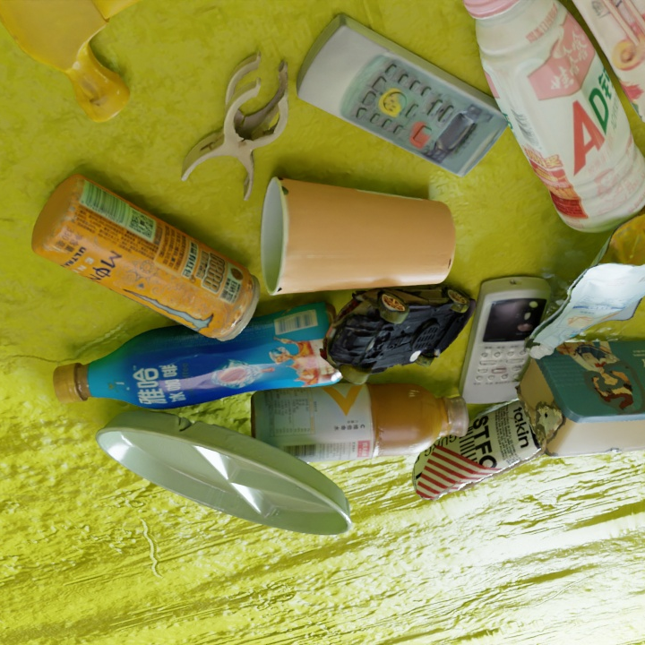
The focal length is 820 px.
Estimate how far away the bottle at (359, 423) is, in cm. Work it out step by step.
Opposite edges: (251, 427), (468, 416)
Physical size ≈ 19.1 cm
Size in the image = √((468 - 251)² + (427 - 416)²) = 217 px
Distance = focal length · physical size / size in the image = 820 · 19.1 / 217 = 72.2 cm
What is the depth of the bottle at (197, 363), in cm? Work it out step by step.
Opposite edges: (53, 385), (323, 343)
Physical size ≈ 21.2 cm
Size in the image = √((323 - 53)² + (385 - 343)²) = 273 px
Distance = focal length · physical size / size in the image = 820 · 21.2 / 273 = 63.7 cm
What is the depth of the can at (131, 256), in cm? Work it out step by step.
Opposite edges: (43, 207), (253, 312)
Physical size ≈ 16.0 cm
Size in the image = √((253 - 43)² + (312 - 207)²) = 235 px
Distance = focal length · physical size / size in the image = 820 · 16.0 / 235 = 55.8 cm
